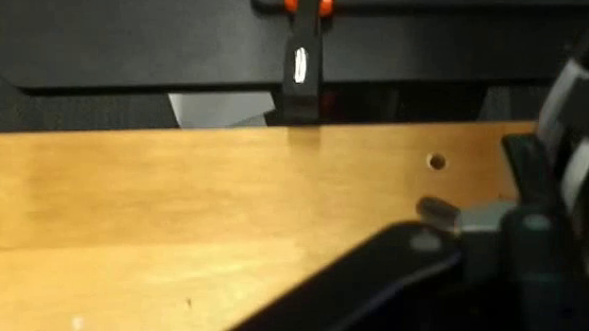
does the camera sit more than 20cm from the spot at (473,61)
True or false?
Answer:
True
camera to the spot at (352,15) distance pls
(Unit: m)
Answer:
0.502m, roughly.
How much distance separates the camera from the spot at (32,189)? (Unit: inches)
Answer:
Looks like 19.2in.
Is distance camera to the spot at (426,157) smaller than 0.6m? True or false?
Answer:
True
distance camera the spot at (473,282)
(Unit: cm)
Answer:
11.9cm from the camera.
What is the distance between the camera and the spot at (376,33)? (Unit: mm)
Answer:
It's roughly 497mm from the lens.
